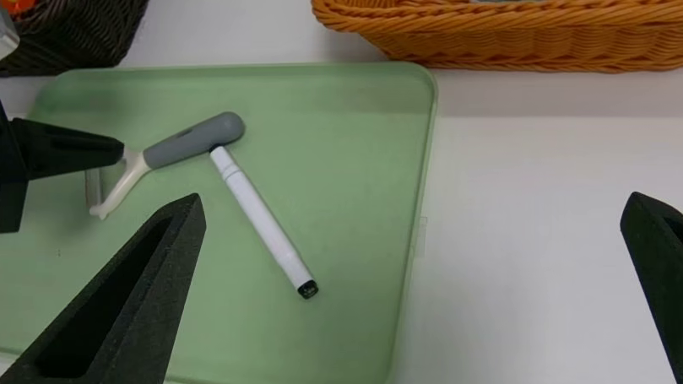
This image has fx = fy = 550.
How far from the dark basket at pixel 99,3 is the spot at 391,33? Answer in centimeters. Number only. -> 28.7
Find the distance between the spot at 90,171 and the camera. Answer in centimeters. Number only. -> 47.3
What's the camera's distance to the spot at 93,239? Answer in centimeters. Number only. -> 44.6
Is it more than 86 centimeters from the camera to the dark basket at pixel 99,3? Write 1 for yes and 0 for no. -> 0
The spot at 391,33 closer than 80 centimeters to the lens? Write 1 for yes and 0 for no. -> 1
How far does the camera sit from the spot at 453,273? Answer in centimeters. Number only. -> 35.2
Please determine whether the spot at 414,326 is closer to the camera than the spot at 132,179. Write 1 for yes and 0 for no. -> 1
